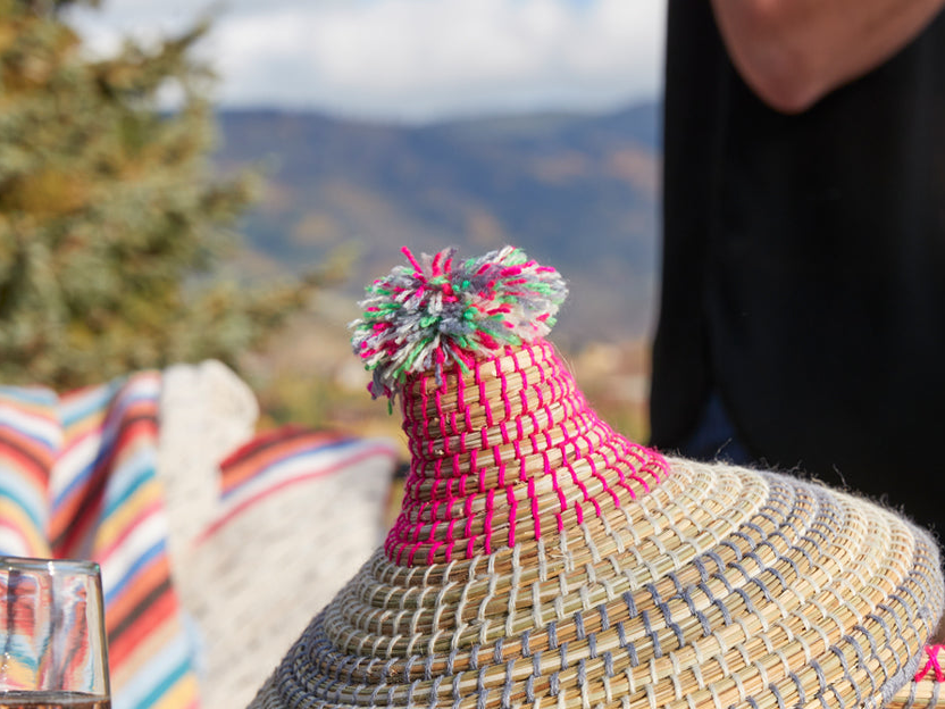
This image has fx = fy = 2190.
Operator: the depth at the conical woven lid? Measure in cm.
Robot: About 87 cm.
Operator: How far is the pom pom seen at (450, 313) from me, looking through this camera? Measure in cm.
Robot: About 90 cm.
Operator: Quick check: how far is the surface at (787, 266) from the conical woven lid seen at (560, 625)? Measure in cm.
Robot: About 75 cm.
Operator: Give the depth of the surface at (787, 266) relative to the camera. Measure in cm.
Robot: About 157 cm.
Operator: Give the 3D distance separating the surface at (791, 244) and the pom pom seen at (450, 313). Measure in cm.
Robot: About 70 cm.
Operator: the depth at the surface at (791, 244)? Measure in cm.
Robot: About 156 cm.
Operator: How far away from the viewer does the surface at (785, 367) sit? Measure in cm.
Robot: About 157 cm.
